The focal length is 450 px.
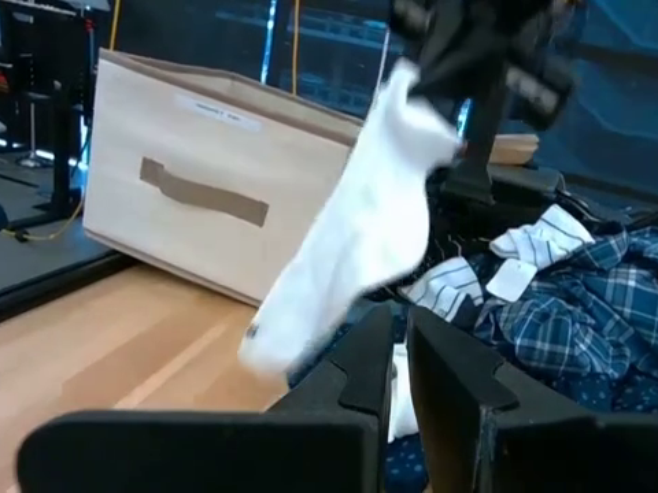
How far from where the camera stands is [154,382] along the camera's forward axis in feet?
1.201

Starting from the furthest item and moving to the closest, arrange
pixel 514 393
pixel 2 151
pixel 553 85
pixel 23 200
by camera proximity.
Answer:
pixel 2 151, pixel 23 200, pixel 553 85, pixel 514 393

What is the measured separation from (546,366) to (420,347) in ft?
1.078

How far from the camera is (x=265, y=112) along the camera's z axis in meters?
0.432

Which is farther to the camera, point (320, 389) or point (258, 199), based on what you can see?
point (258, 199)

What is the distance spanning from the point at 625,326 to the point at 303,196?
32.6 cm

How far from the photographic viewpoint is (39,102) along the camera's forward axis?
7.943ft

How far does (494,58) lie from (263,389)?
33.1 centimetres

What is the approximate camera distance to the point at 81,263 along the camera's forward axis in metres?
0.497

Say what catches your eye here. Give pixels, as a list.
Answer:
- limp white cloth garment (361, 221)

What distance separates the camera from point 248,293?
50.1 centimetres

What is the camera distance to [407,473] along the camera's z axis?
0.991ft

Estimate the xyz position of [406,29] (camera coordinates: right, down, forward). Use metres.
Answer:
(0.072, -0.200, 0.406)

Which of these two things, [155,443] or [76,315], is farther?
[76,315]

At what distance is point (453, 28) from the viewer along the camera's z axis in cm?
35.0

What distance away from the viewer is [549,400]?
0.059 metres

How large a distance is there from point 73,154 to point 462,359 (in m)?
3.159

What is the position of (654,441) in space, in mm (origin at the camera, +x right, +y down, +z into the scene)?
(25, 15, 33)
